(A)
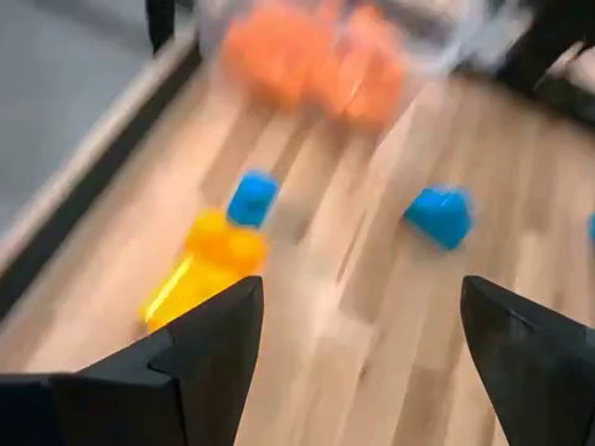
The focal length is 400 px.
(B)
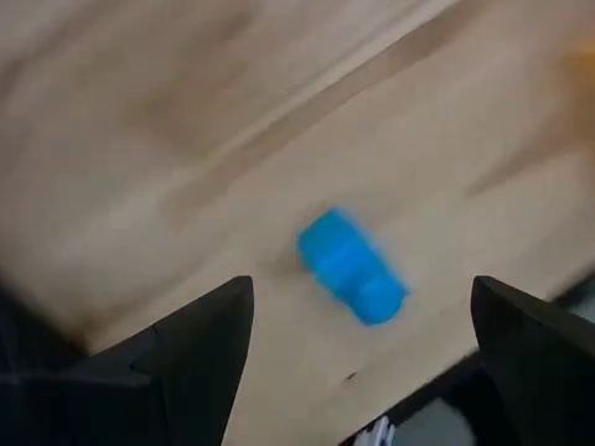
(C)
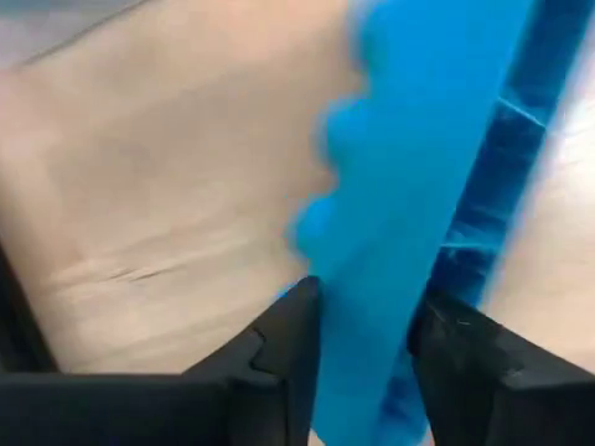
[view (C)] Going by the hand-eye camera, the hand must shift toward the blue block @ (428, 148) up.
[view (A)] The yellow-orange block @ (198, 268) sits 23.1 cm from the gripper's fingertips.
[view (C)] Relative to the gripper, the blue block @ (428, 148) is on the right.
